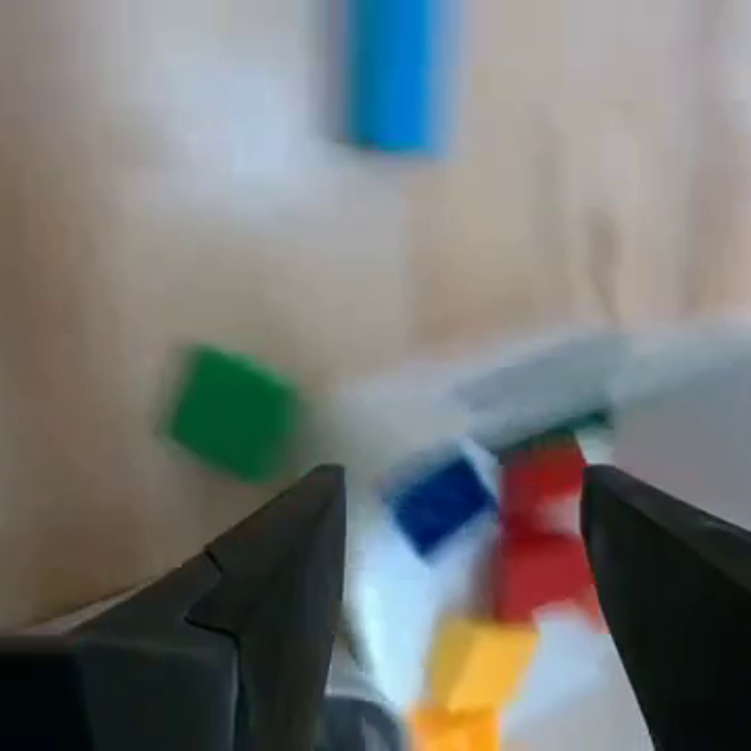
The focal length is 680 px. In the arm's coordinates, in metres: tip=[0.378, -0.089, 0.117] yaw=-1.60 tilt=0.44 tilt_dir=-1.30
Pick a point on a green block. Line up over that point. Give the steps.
Green block: pixel (234, 416)
Going straight down, the gripper lands at: (285, 358)
Error right in the picture ≈ -0.017 m
Error up in the picture ≈ -0.018 m
Picture right, in the arm's axes = (cos(yaw), sin(yaw)) = (cos(-1.60), sin(-1.60)) = (-0.029, -1.000)
Picture up, in the arm's axes = (-sin(yaw), cos(yaw)) = (1.000, -0.029)
Move = error right × picture right + error up × picture up = -0.017 × (-0.029, -1.000) + (-0.018) × (1.000, -0.029) = (-0.018, 0.018) m
Goal = tip + move = (0.378, -0.089) + (-0.018, 0.018) = (0.360, -0.071) m
Distance to move = √((-0.018)² + 0.018²) = 0.025 m
Lined up before the move (within 0.02 m)? 0.025 ≥ 0.02, so no
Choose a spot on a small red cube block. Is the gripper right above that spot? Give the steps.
Small red cube block: pixel (545, 574)
Going straight down, the gripper lands at: (285, 358)
Error right in the picture ≈ 0.091 m
Error up in the picture ≈ -0.087 m
Picture right, in the arm's axes = (cos(yaw), sin(yaw)) = (cos(-1.60), sin(-1.60)) = (-0.029, -1.000)
Picture up, in the arm's axes = (-sin(yaw), cos(yaw)) = (1.000, -0.029)
Move = error right × picture right + error up × picture up = 0.091 × (-0.029, -1.000) + (-0.087) × (1.000, -0.029) = (-0.090, -0.088) m
Goal = tip + move = (0.378, -0.089) + (-0.090, -0.088) = (0.288, -0.177) m
Distance to move = √((-0.090)² + (-0.088)²) = 0.126 m
Lined up (within 0.02 m)? 0.126 ≥ 0.02, so no
